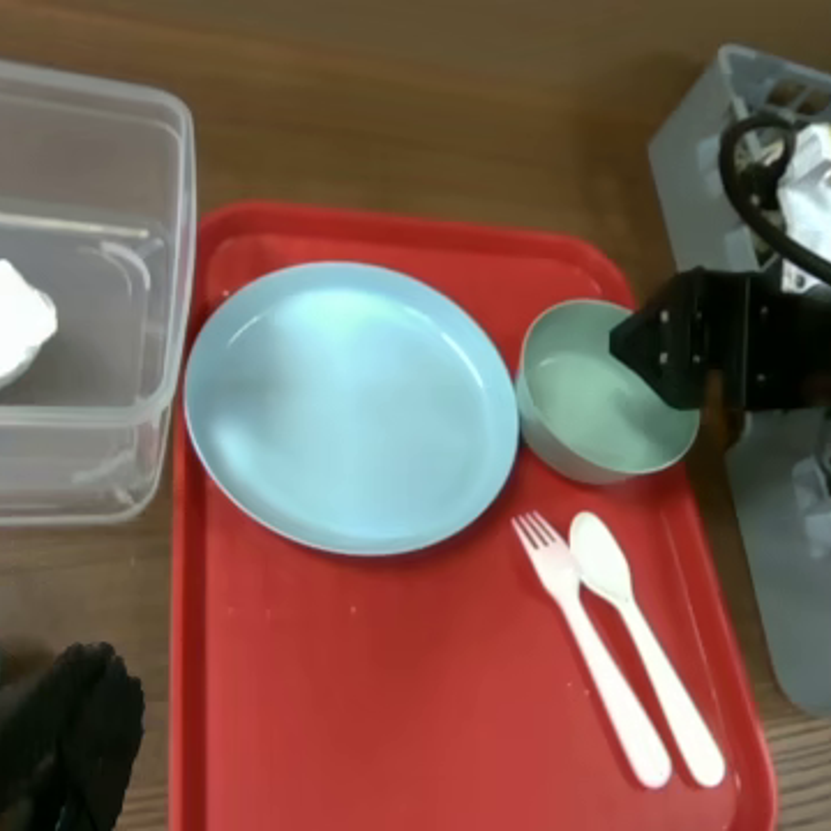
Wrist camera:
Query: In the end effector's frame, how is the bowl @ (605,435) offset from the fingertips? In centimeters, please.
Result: right 7.1 cm, down 15.0 cm and forward 35.6 cm
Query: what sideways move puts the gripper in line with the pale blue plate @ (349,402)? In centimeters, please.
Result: left 8.4 cm
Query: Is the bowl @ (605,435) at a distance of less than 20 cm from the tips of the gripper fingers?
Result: no
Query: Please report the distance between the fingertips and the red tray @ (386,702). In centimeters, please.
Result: about 29.1 cm
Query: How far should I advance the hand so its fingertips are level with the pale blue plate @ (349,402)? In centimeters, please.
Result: about 32.1 cm
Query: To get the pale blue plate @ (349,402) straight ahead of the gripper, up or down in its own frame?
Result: down
